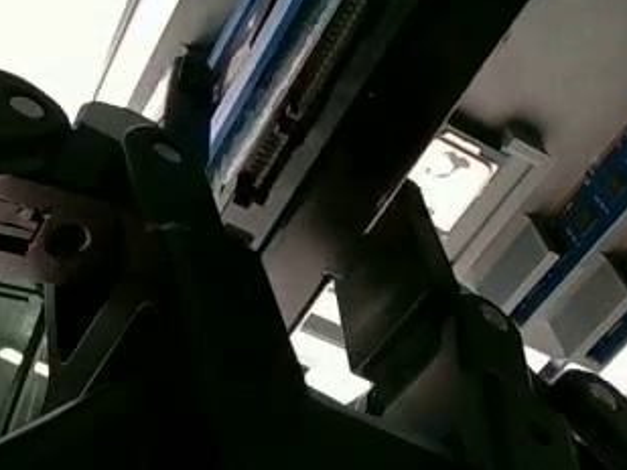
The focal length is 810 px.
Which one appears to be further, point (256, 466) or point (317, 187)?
point (317, 187)

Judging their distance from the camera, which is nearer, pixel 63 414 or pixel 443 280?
pixel 63 414

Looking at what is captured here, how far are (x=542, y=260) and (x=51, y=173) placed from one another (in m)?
0.22

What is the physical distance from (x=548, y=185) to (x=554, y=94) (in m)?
0.04

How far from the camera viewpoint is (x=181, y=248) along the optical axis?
0.302 feet

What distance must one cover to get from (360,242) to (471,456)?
48mm

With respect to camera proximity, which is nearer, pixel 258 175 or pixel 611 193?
pixel 258 175

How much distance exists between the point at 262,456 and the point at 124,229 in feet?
0.14

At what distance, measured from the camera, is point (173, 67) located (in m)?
0.25

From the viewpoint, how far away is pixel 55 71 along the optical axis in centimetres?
27.4

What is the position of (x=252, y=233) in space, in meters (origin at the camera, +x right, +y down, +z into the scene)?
(-0.010, 0.000, 0.130)

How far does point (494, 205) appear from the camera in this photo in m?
0.29

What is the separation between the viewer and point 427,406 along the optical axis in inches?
4.40

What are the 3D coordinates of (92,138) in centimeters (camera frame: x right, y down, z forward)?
(-3.1, -1.4, 11.0)

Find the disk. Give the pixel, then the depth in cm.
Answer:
(335, 67), 11.9 cm

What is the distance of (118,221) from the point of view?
10.6cm

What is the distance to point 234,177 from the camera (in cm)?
13.1

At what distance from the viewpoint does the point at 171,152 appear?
0.12 metres
